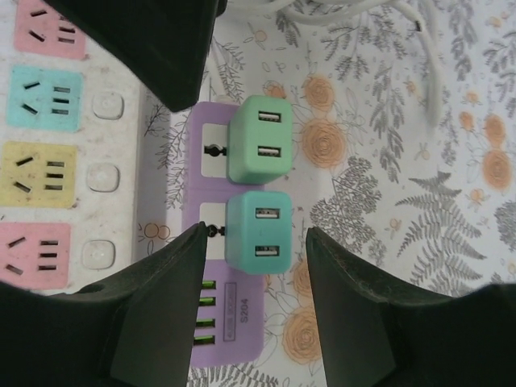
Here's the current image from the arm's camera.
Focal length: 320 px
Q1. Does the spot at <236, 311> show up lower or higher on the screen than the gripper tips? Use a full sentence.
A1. The spot at <236, 311> is lower in the 2D image.

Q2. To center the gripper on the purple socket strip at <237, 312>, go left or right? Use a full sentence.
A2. To line up with the purple socket strip at <237, 312>, the gripper must shift left.

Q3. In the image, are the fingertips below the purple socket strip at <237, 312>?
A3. No.

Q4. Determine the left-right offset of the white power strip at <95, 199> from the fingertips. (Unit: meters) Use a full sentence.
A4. The sideways correction needed to align the end effector with the white power strip at <95, 199> is 0.088 m to the left.

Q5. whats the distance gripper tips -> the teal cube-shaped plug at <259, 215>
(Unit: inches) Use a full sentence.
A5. The distance from the fingertips to the teal cube-shaped plug at <259, 215> is 0.3 in.

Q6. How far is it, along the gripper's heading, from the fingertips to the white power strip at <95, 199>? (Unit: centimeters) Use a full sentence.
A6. In the gripper's forward direction, the gap from the tips to the white power strip at <95, 199> measures 2.6 cm.

